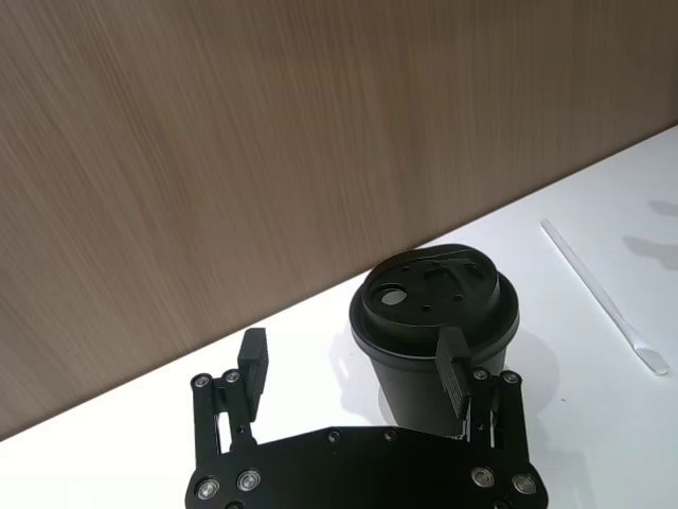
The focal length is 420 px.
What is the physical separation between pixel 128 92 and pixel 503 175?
387 millimetres

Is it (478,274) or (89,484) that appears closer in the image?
(478,274)

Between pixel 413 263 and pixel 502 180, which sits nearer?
pixel 413 263

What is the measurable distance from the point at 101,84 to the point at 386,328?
0.845 ft

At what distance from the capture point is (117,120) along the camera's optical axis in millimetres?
301

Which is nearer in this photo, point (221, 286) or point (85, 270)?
point (85, 270)

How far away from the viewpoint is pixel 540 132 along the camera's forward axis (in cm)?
47.7

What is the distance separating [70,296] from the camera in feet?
1.100

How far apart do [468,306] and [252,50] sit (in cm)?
25.0

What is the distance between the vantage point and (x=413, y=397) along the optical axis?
22.2 cm

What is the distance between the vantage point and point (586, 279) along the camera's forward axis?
1.229 feet

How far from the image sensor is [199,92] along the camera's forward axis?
0.316m

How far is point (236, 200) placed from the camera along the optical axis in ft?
1.186

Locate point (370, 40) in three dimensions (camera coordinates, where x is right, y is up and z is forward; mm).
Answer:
(25, 176, 353)

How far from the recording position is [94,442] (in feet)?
1.090

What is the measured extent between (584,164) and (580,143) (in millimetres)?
34

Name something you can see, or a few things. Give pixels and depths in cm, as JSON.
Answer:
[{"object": "cup", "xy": [434, 317], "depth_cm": 20.3}]

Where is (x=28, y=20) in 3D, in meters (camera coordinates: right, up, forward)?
(-0.198, 0.144, 0.262)
